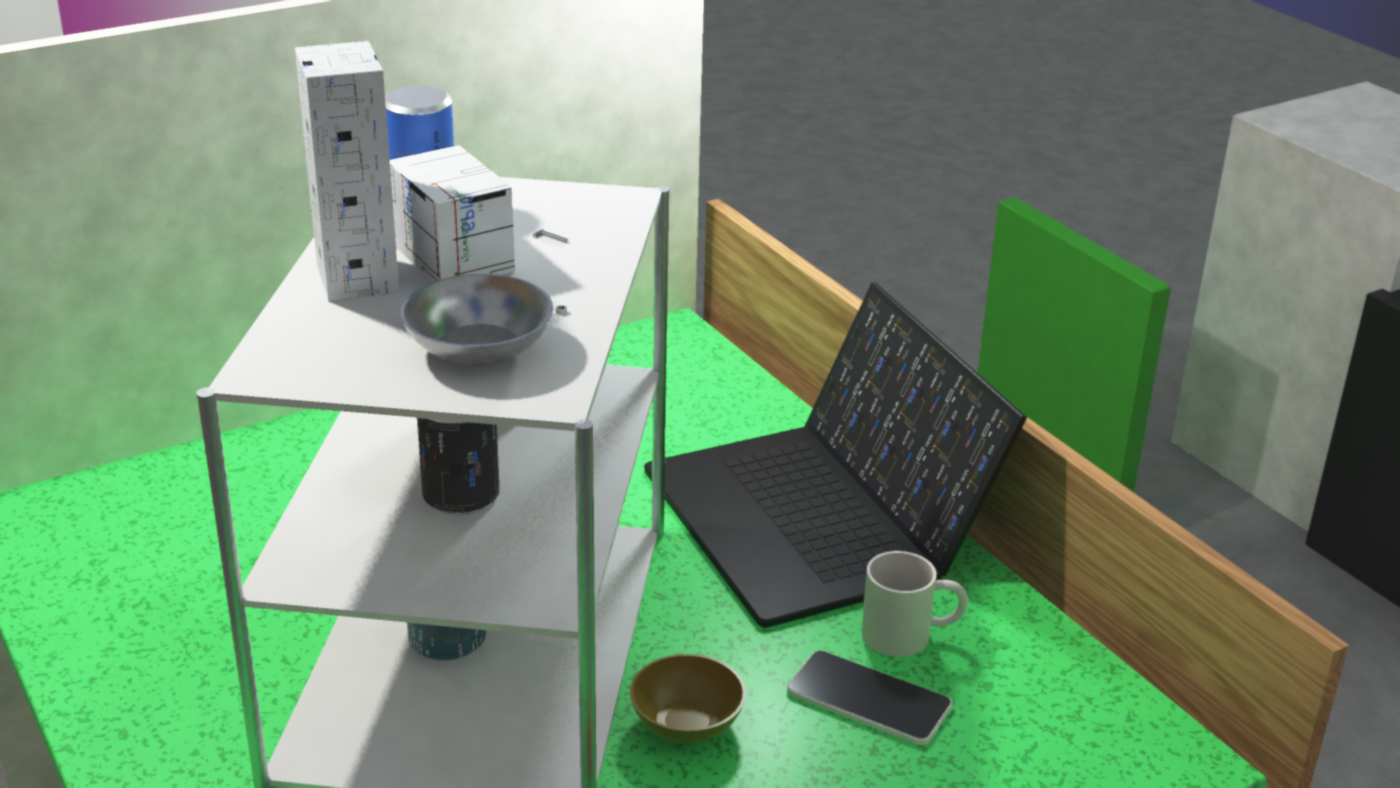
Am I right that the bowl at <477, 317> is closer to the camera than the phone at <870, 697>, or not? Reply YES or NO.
YES

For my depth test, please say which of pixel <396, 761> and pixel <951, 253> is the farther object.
pixel <951, 253>

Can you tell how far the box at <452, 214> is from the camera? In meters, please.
1.57

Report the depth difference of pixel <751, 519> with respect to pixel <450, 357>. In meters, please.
0.58

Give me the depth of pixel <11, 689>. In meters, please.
2.20

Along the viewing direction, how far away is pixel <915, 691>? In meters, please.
1.79

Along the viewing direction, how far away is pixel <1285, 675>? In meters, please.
1.70

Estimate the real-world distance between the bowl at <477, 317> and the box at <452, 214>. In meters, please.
0.10

